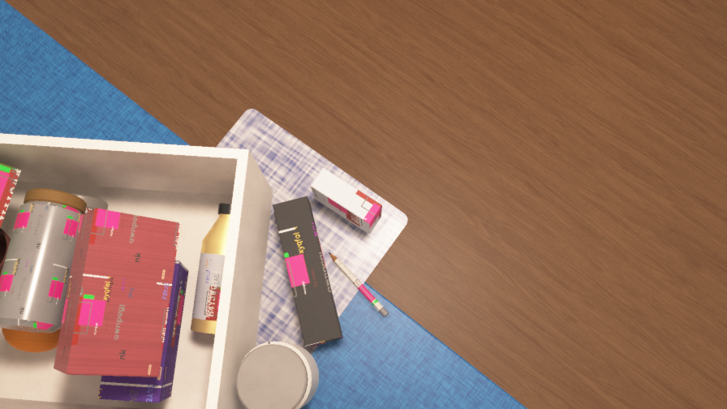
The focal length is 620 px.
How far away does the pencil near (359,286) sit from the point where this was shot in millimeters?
around 792 mm
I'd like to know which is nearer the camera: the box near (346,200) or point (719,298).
the box near (346,200)
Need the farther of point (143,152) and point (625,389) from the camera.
point (625,389)
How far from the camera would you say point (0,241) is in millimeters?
around 768 mm
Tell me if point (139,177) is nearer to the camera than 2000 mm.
yes
